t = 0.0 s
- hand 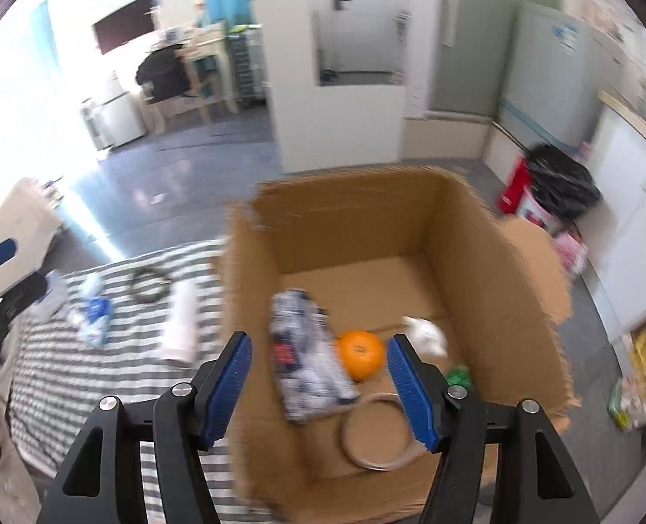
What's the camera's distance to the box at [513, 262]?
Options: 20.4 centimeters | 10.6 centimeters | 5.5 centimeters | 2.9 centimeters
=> 20.4 centimeters
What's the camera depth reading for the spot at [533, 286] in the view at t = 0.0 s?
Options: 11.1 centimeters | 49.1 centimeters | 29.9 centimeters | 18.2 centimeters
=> 18.2 centimeters
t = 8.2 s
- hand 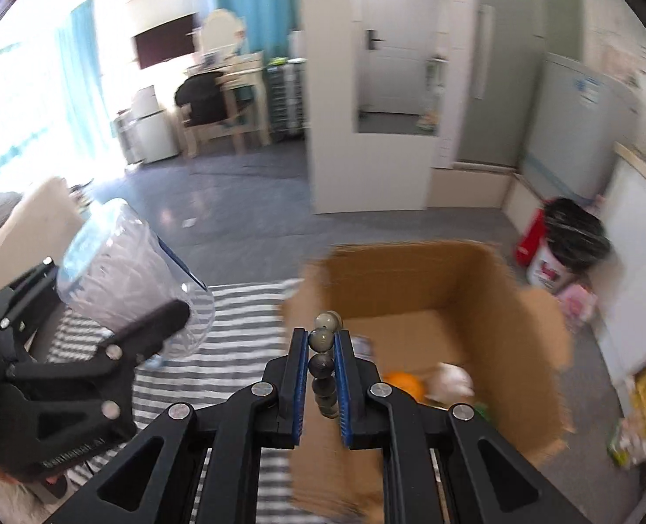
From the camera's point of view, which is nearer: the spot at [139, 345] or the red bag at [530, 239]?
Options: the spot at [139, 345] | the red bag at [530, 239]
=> the spot at [139, 345]
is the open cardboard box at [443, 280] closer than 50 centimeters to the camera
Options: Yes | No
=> Yes
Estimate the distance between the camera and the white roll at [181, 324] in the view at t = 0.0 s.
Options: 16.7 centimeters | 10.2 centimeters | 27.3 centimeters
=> 27.3 centimeters
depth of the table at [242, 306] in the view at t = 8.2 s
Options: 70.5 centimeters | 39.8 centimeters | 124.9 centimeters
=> 39.8 centimeters
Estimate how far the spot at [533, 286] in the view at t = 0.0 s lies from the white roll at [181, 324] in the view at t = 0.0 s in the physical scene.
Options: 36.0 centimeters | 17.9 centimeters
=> 36.0 centimeters
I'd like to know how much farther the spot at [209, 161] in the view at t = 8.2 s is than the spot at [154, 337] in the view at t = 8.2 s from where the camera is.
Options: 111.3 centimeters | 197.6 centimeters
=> 197.6 centimeters
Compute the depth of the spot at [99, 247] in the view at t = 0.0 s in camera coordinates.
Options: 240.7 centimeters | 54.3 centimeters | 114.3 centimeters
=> 114.3 centimeters
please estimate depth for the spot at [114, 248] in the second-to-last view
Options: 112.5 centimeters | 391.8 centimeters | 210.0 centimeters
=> 112.5 centimeters
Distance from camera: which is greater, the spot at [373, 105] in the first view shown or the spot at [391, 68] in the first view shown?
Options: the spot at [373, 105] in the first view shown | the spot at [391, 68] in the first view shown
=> the spot at [391, 68] in the first view shown
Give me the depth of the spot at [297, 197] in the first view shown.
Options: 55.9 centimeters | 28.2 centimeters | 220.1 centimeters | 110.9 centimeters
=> 28.2 centimeters
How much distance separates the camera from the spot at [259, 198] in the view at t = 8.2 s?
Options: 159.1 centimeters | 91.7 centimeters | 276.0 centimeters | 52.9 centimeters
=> 159.1 centimeters
